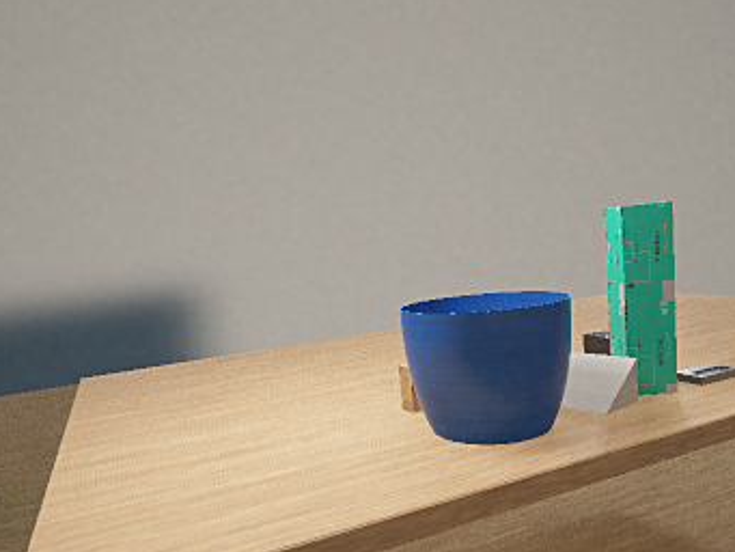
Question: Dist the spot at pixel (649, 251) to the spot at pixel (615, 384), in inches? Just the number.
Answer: 7.1

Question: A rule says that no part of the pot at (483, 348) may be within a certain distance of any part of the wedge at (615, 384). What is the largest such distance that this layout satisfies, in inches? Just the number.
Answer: 1.3

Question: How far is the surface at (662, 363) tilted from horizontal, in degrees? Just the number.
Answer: 90

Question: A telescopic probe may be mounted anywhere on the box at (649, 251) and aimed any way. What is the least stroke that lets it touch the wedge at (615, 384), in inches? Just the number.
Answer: 0.5

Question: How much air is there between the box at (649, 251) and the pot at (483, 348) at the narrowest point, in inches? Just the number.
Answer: 4.2

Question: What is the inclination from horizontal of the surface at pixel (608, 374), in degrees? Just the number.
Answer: 38

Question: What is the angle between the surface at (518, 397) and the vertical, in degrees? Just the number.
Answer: 13

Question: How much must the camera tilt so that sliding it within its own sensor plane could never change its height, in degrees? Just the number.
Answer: 87

